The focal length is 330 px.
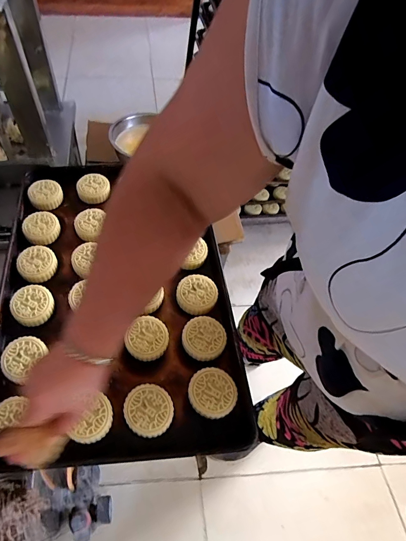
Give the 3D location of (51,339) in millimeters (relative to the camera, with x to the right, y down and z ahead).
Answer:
(-268, 120, 537)

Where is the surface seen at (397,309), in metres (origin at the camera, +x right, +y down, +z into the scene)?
(0.126, 0.027, 0.243)

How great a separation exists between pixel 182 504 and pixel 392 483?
0.663 m

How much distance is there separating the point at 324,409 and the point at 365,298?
44.5cm

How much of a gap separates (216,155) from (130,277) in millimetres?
144

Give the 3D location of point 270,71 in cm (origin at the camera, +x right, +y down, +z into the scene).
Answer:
(3.8, -12.0, 21.0)

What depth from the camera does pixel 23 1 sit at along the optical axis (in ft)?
2.239

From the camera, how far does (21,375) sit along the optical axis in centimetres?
46.5

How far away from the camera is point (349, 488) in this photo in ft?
3.618

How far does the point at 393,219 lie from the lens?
21.8cm

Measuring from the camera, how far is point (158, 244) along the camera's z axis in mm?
331

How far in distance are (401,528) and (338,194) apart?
1259mm

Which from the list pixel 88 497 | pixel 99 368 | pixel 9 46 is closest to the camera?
pixel 99 368

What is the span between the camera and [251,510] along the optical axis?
102.8cm

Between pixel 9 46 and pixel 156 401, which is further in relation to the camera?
pixel 9 46

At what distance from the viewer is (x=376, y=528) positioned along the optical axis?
1.062 m

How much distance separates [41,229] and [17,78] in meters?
0.336

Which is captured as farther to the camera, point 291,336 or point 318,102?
point 291,336

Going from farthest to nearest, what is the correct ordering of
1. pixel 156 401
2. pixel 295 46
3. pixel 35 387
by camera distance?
1. pixel 156 401
2. pixel 35 387
3. pixel 295 46

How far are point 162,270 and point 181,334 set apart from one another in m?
0.241

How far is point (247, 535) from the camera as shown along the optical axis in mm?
992

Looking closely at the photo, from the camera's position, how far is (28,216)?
0.622 metres
